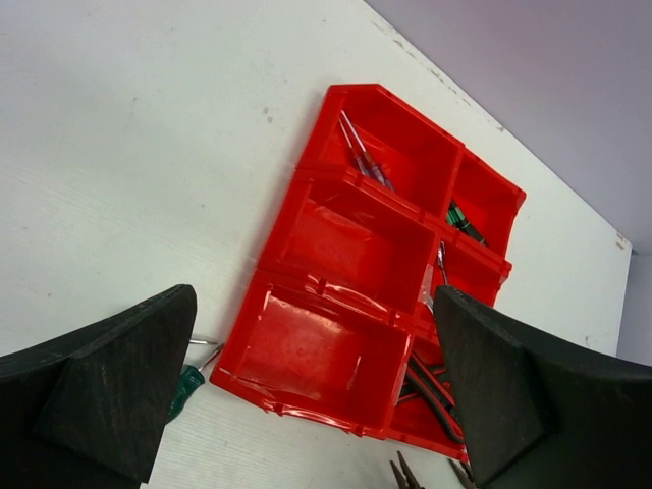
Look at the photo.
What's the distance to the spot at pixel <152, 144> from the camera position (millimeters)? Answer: 396 mm
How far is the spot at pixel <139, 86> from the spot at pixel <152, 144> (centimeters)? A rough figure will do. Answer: 6 cm
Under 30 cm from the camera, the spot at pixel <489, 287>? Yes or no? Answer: no
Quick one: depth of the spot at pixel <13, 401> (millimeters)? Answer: 64 mm
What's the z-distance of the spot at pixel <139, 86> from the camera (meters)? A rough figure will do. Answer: 0.40 m
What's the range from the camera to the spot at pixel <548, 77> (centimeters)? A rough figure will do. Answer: 56 cm
